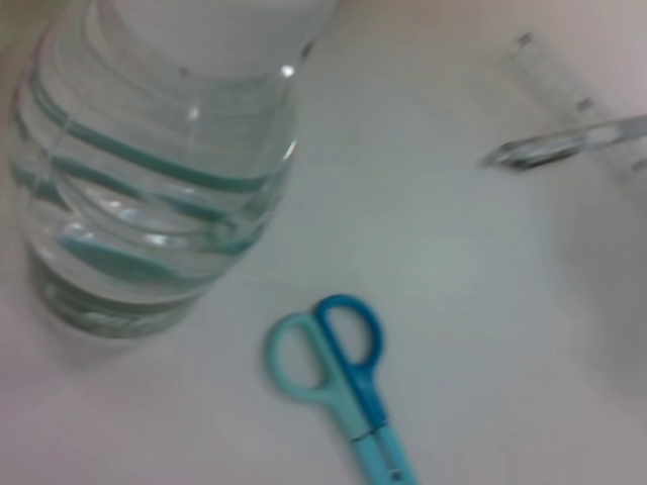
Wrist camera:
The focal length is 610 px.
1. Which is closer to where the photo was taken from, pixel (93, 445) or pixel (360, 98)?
pixel (93, 445)
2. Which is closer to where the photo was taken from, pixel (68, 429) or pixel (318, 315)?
pixel (68, 429)
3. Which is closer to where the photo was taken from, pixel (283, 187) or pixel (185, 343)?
pixel (185, 343)
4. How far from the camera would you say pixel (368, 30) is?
roughly 13 inches
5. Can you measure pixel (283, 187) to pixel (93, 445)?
roughly 5 inches
